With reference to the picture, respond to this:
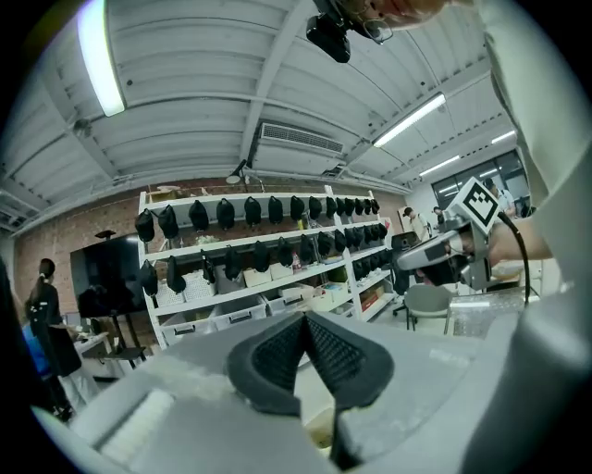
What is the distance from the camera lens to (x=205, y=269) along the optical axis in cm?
92.3

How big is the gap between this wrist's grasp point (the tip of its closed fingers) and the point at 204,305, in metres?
1.199

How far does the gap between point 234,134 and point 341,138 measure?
62.55 inches

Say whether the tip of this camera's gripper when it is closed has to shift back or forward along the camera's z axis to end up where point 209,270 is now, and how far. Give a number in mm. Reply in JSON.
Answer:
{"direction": "forward", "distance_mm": 844}

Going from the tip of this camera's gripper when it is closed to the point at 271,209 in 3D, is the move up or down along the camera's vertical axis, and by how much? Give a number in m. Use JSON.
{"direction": "up", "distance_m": 0.333}

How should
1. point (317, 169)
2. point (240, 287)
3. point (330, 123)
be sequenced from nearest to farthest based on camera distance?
point (240, 287) → point (330, 123) → point (317, 169)

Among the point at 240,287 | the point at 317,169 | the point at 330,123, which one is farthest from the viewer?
the point at 317,169

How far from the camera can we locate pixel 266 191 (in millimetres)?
2022

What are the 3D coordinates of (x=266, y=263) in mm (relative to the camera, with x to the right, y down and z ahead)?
(-265, 200, 1165)

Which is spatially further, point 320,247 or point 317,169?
point 317,169

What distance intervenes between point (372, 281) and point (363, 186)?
215.4 cm

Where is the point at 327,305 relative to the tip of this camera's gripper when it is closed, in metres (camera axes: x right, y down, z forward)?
(0.308, 0.644, 1.269)

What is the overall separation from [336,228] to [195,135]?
2.129m

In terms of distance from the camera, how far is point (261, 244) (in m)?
1.159

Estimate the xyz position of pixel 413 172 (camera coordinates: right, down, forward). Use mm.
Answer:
(3050, -1777, 2840)

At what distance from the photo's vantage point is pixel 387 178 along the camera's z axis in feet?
10.076

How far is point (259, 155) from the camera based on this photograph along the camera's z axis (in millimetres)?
1625

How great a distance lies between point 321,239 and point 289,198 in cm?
52.9

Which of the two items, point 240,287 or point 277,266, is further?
point 277,266

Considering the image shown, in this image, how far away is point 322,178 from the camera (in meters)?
2.379

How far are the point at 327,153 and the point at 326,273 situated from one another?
180.5 cm

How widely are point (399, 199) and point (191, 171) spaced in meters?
4.918

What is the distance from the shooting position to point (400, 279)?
1434 millimetres

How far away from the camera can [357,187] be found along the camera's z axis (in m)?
2.876

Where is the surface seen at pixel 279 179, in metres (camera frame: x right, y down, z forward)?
(-0.294, -0.989, 2.146)

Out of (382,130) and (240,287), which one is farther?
(382,130)

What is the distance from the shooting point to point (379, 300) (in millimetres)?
1884
